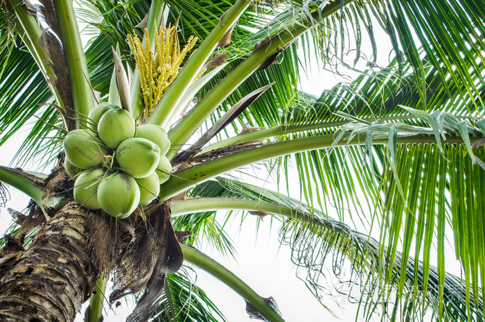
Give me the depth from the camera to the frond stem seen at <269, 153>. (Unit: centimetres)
Close to 238.8 cm.
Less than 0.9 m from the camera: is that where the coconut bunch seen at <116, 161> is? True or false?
false
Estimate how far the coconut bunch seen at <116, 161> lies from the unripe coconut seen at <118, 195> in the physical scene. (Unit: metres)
It comes to 0.184 m.
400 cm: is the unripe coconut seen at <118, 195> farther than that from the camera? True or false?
false
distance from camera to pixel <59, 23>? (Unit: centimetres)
Its depth is about 234.5 cm.
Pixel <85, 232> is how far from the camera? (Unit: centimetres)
Depth: 196.7 cm.
